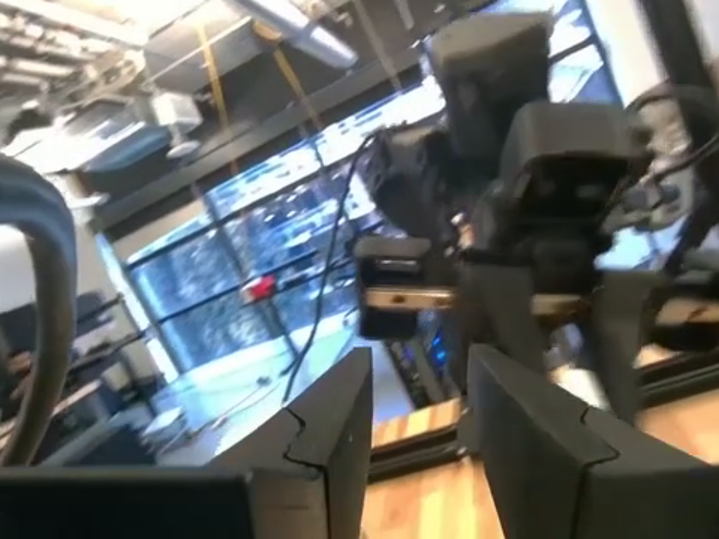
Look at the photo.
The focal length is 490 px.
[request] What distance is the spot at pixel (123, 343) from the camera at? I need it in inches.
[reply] Somewhere near 182.7 in.
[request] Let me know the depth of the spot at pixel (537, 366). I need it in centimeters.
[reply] It's roughly 18.6 cm from the lens.
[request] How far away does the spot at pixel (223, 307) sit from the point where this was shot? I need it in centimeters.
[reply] Its depth is about 540.3 cm.
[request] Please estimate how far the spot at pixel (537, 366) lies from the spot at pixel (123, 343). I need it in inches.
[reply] approx 199.0 in
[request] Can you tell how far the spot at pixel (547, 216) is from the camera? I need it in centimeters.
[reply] Estimated at 21.8 cm.
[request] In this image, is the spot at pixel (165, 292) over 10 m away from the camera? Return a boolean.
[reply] false
